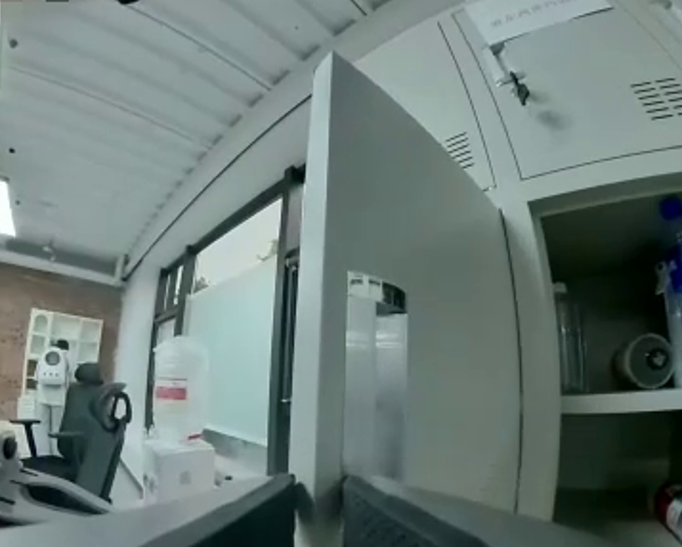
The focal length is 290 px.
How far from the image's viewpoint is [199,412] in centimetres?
117.7

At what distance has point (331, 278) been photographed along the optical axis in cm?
12.0

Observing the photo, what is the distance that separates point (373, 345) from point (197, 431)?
142.4cm

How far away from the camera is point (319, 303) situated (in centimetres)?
11.5

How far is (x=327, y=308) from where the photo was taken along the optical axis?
11.5 cm

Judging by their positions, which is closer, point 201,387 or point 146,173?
point 201,387

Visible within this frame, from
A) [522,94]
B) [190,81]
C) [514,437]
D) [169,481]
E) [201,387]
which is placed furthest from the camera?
[190,81]

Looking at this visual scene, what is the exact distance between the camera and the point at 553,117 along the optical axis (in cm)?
30.8

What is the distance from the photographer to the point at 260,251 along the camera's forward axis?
2.14 meters

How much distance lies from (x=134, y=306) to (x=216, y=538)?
4381mm

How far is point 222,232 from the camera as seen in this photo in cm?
267.9

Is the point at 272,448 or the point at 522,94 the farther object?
the point at 272,448

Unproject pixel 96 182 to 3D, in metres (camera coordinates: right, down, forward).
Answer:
(-2.305, -0.987, 2.267)

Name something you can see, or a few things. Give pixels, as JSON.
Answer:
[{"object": "open locker door", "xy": [402, 398]}]

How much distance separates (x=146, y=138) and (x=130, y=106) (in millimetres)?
334

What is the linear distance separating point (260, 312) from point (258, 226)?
29.79 inches

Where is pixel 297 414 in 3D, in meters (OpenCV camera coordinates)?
(-0.017, 0.055, 0.104)

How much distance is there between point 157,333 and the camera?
10.759 ft
